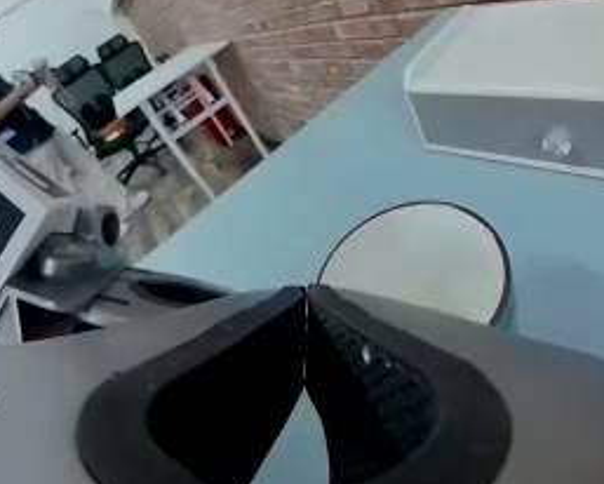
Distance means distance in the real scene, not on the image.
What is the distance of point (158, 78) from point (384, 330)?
181.8 cm

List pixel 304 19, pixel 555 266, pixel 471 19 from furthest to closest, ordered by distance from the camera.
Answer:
pixel 304 19 > pixel 471 19 > pixel 555 266

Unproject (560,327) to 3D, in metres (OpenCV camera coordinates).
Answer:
(0.136, 0.054, 0.176)

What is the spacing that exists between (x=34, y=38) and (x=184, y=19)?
2755mm

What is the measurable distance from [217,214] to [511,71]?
1.108 ft

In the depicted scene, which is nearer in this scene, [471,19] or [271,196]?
[471,19]

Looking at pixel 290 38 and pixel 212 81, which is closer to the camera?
pixel 290 38

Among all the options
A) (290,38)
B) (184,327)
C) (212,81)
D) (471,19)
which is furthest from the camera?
(212,81)

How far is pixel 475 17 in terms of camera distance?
0.27 m

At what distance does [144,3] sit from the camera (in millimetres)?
2140

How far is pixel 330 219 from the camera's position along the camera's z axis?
323mm

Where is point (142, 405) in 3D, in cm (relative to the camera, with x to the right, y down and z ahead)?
(-2.8, 3.0, 6.3)

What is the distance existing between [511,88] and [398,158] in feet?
0.45

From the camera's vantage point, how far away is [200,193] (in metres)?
2.18

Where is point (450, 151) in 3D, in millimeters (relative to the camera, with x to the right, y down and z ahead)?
(130, -73, 291)

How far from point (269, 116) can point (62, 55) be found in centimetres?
316.0

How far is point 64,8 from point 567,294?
457.9 cm

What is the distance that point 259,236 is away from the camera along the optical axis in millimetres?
358

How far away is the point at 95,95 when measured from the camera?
267.8 centimetres

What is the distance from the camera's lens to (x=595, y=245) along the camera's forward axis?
0.18 meters

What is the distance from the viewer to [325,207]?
1.102 ft

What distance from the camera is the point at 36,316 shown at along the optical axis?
11.9cm

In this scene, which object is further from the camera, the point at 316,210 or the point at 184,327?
the point at 316,210
